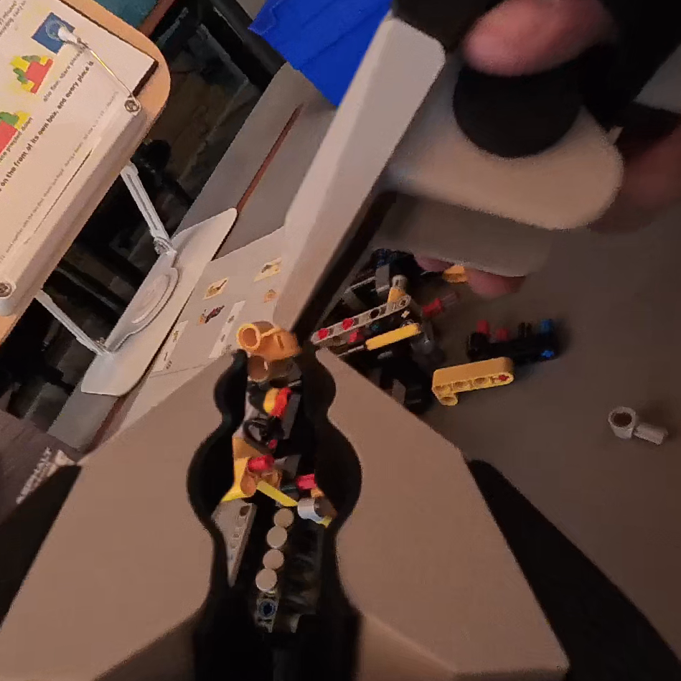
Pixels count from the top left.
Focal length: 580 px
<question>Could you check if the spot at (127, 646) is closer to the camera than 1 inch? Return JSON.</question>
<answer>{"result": false}</answer>
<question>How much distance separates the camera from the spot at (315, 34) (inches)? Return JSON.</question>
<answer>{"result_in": 19.7}</answer>
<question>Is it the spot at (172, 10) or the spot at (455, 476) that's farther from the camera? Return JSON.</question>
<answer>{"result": "spot at (172, 10)"}</answer>
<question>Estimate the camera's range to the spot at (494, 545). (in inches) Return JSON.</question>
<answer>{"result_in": 3.1}</answer>
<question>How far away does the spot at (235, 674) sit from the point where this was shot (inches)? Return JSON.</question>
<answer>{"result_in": 7.7}</answer>
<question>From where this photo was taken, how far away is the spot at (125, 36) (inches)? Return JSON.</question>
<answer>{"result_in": 20.7}</answer>
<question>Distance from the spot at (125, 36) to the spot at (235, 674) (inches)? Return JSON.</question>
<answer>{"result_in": 20.9}</answer>
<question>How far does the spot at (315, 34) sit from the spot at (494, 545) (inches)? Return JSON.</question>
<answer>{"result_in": 19.8}</answer>
